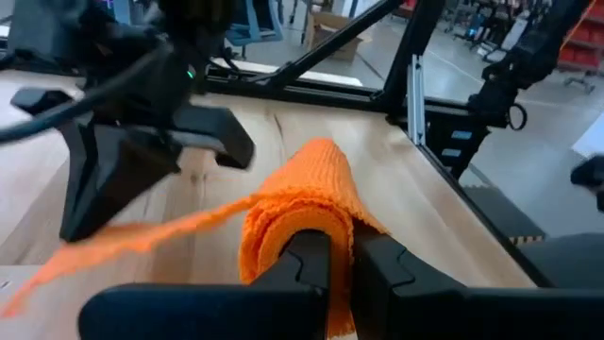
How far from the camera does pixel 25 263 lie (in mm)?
211

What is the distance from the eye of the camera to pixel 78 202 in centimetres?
19.9

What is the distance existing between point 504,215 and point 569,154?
170.5 centimetres

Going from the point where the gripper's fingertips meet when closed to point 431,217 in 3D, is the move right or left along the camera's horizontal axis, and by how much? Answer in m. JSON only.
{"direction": "right", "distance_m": 0.137}

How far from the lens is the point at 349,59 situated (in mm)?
3774

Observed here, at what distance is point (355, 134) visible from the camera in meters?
0.481

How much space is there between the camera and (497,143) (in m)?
2.629

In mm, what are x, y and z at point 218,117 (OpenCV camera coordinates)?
(-50, -32, 180)

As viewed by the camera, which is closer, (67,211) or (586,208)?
(67,211)

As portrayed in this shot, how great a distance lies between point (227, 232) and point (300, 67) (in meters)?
0.322

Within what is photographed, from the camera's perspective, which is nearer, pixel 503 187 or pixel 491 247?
pixel 491 247

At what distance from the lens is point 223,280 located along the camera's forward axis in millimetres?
233

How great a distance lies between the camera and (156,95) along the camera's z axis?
20.5cm

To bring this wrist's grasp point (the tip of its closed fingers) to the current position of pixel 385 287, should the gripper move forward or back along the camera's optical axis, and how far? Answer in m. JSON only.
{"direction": "back", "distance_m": 0.049}

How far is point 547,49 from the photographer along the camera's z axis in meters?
0.539

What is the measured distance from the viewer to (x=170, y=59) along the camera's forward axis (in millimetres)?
213

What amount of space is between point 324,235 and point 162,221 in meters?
0.225

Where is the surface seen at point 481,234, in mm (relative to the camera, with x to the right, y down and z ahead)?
(201, 70, 343)

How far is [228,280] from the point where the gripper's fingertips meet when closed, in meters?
0.155

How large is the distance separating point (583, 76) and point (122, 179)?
5685mm

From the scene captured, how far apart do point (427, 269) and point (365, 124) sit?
47.3 centimetres

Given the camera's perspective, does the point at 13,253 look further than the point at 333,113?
No

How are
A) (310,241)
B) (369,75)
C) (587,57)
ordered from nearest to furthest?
1. (310,241)
2. (369,75)
3. (587,57)

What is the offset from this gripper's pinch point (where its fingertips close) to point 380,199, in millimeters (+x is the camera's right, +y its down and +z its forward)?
(80, 13, 249)

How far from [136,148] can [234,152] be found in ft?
0.209

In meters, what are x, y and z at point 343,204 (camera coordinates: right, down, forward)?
(0.011, 0.009, 0.088)

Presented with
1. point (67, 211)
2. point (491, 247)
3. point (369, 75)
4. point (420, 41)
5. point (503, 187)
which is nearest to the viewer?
point (67, 211)
